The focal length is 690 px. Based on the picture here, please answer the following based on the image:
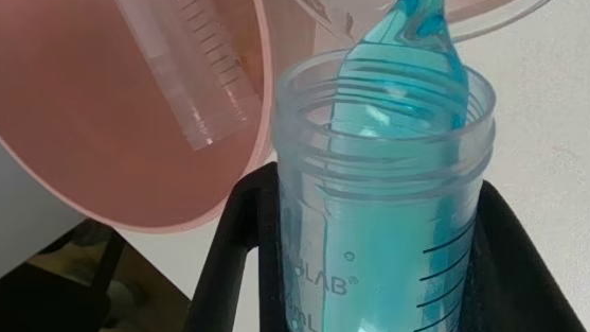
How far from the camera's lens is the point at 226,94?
24.8 centimetres

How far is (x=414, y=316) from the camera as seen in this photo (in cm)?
10.5

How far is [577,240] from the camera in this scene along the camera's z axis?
0.248 metres

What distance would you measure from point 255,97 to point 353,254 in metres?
0.153

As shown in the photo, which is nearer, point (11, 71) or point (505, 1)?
point (505, 1)

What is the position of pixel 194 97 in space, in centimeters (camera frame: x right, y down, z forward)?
(-3.6, -2.4, 24.8)

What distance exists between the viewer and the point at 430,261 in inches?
4.02

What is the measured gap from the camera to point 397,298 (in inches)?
4.06

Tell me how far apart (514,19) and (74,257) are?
1614 mm

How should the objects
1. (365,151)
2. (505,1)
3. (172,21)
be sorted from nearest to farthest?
(365,151) < (505,1) < (172,21)

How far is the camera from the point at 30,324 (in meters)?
1.125

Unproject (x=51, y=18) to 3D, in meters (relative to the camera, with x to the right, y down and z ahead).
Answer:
(-0.098, -0.059, 0.280)

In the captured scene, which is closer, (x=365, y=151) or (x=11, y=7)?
(x=365, y=151)

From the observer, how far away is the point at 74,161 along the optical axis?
0.271 m

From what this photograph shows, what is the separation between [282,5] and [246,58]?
75 millimetres

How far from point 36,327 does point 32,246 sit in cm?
40.9

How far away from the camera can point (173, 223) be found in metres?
0.238
